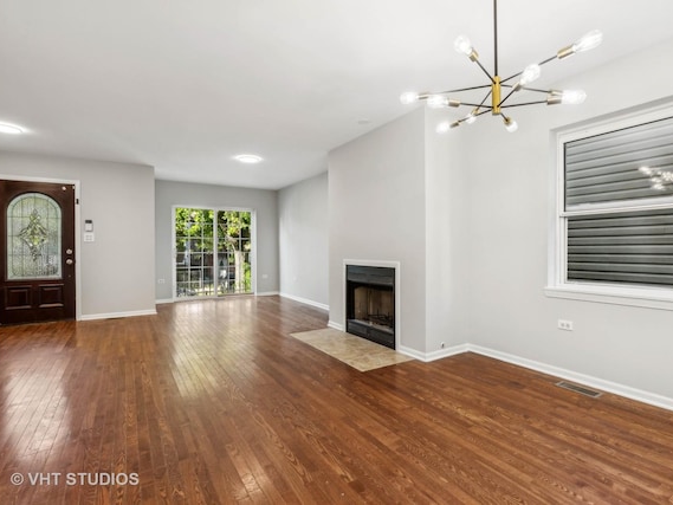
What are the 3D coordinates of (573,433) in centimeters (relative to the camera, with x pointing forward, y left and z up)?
(235, -157, -120)

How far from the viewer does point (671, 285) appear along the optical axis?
279 centimetres

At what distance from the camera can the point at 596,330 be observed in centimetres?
309

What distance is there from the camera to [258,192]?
370 inches

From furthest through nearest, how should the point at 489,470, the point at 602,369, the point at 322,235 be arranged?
1. the point at 322,235
2. the point at 602,369
3. the point at 489,470

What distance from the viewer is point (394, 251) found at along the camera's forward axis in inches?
171

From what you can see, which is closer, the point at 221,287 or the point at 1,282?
the point at 1,282

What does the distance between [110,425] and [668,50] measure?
491cm

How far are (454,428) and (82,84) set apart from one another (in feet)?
14.3

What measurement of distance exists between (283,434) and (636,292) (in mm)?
3051

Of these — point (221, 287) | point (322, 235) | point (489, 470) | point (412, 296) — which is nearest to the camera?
point (489, 470)

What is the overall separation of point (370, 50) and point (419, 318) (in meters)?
2.67

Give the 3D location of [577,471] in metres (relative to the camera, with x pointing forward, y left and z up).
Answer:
(1.96, -1.33, -1.21)

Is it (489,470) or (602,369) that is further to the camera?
(602,369)

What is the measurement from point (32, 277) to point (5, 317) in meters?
0.70

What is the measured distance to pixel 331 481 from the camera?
1920mm

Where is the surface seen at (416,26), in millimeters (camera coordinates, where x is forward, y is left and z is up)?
(2520, -566, 1583)

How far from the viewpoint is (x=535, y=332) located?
356cm

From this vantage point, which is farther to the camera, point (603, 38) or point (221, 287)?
point (221, 287)

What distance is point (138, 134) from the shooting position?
16.3 ft

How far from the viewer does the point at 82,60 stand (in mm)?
3060

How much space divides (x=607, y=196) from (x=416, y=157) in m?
1.82

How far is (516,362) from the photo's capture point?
12.2ft
